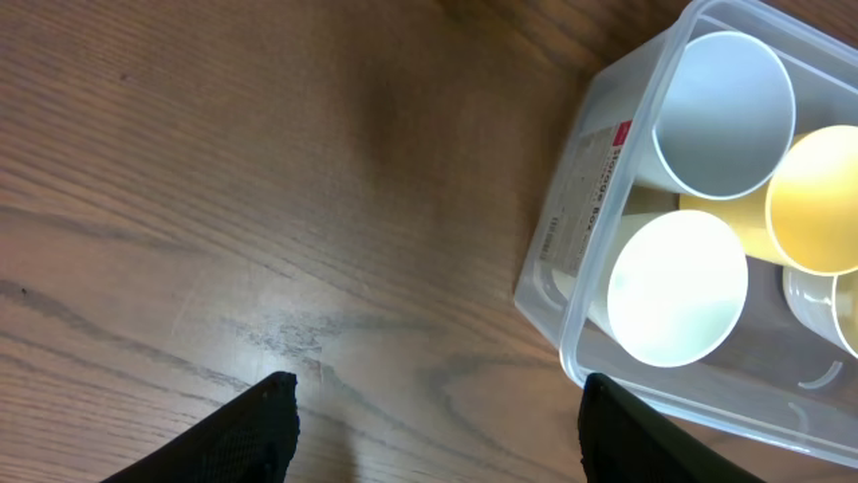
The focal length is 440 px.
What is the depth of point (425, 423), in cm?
28.8
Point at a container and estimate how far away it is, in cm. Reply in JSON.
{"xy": [770, 389], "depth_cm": 33.4}
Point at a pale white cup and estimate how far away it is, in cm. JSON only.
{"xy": [668, 301], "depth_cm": 21.3}
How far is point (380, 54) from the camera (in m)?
0.255
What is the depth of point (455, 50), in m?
0.263
